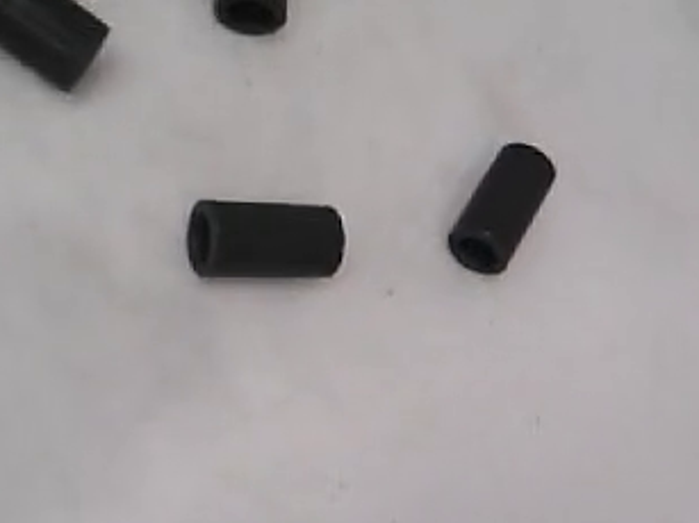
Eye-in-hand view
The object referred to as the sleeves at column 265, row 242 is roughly 3.7 cm long.
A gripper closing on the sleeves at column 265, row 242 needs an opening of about 1.8 cm.
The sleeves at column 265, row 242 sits 26.0 cm from the camera.
